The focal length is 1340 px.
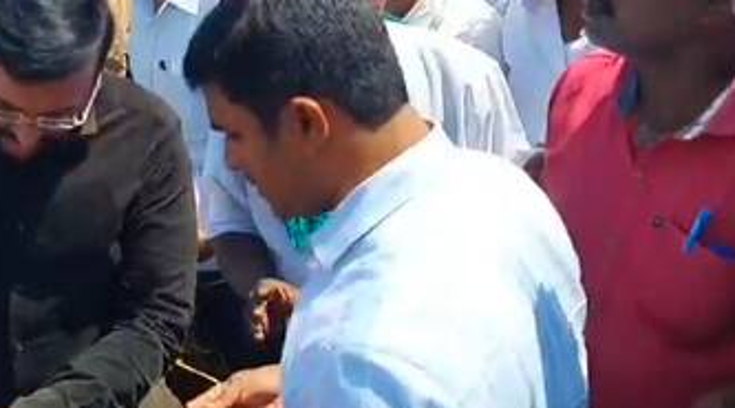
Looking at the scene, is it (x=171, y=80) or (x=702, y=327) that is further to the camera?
(x=171, y=80)

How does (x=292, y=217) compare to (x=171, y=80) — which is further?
(x=171, y=80)

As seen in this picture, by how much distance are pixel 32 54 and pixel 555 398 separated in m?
1.20

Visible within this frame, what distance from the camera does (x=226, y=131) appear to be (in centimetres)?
200

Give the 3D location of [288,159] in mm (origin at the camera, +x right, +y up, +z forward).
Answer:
(-117, 65, 1974)

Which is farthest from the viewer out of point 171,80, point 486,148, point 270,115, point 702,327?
point 171,80

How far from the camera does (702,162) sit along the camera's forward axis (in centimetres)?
253

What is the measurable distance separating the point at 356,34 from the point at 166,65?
2408 mm

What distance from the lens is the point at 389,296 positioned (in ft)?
5.98

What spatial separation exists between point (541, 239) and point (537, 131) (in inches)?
65.8

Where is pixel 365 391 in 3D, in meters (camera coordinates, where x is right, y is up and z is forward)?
(0.00, -0.24, 1.78)

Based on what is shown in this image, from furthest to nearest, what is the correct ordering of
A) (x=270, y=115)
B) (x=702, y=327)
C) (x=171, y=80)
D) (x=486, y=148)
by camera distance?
(x=171, y=80) > (x=486, y=148) > (x=702, y=327) > (x=270, y=115)

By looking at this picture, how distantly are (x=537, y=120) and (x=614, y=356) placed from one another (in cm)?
123

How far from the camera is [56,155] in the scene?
9.02 ft

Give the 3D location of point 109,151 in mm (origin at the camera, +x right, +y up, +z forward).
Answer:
(-543, 110, 2787)

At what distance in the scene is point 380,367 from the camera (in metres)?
1.77

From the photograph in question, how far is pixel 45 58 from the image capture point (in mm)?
2567

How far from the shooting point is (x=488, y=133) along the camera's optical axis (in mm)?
3304

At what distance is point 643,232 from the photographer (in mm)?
2559

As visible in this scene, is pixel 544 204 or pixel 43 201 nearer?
pixel 544 204

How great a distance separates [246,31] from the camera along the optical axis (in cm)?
195

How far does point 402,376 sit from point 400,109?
428mm

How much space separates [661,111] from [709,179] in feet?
0.55
